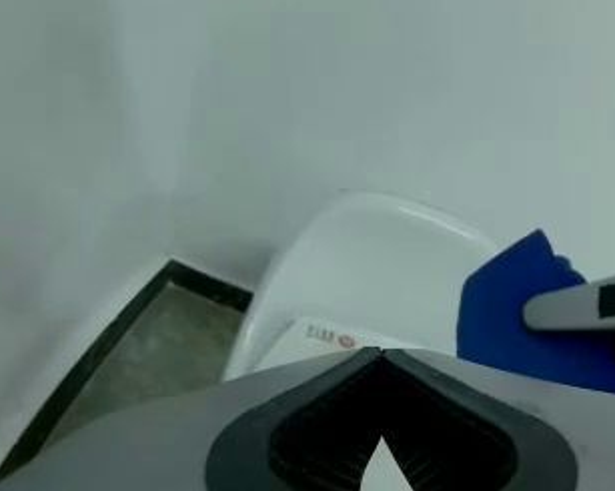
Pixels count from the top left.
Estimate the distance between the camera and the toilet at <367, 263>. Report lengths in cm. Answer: 42.6 cm
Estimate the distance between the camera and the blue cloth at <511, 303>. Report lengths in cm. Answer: 18.4 cm
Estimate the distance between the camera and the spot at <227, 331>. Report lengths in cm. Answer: 87.4 cm
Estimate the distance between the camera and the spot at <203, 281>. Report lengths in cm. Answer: 91.2 cm
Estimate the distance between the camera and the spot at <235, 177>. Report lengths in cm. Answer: 74.7 cm
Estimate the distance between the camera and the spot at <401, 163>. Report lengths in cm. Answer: 66.1 cm
